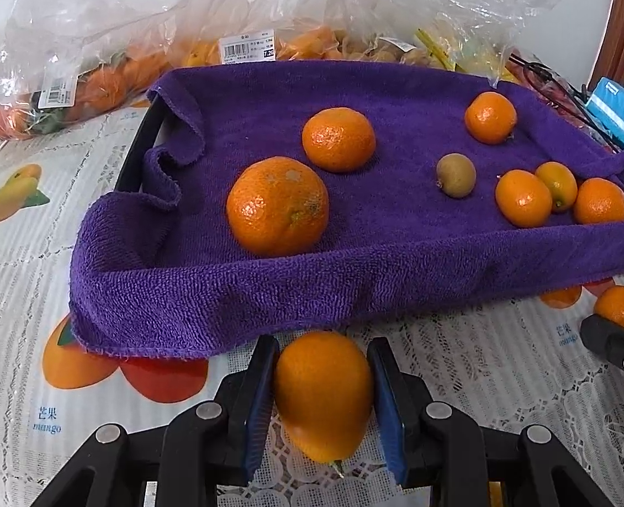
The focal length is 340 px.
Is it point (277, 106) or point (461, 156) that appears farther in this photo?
point (277, 106)

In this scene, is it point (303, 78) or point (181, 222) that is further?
point (303, 78)

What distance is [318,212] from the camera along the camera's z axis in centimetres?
13.4

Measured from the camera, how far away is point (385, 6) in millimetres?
261

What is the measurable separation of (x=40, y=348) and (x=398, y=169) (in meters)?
0.219

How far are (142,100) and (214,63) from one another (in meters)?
0.078

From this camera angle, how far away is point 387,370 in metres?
0.094

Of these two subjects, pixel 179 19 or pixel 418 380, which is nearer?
pixel 418 380

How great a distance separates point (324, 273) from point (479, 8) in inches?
10.35

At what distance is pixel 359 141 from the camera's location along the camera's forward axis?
0.580ft

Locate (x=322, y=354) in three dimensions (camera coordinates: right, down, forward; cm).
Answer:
(0.3, 3.0, 9.8)

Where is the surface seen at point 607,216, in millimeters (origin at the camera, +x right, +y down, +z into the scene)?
(185, -25, 152)

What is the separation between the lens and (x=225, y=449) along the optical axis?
0.068 m

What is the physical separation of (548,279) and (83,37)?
0.346 m

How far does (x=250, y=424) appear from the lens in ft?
0.238

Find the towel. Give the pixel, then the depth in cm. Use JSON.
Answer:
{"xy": [356, 264], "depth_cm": 11.0}

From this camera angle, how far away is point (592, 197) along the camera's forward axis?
0.159 metres

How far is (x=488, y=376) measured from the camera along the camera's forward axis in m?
0.120
